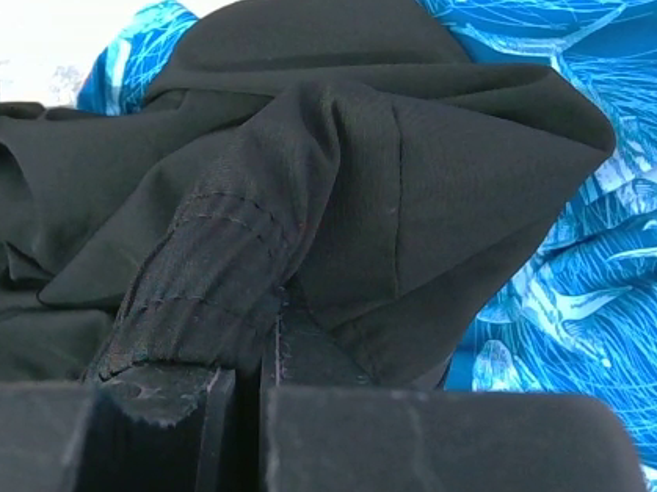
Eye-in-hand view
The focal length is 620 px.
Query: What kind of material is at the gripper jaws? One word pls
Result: Fabric
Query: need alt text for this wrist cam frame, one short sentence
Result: A robot gripper's dark jaws at a piece of black cloth, with blue patterned fabric behind it.
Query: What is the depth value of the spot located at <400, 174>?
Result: 158 mm
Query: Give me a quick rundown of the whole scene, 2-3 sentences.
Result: Dark gripper jaws sit along the bottom edge, right up against a bunched black cloth with visible stitching. Behind it is bright blue material with white and pale blue line patterns, mostly on the right with a bit at the upper left. A patch of white surface shows in the top left corner.
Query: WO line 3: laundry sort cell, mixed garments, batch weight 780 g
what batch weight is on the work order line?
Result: The batch weight is listed as 780 g.
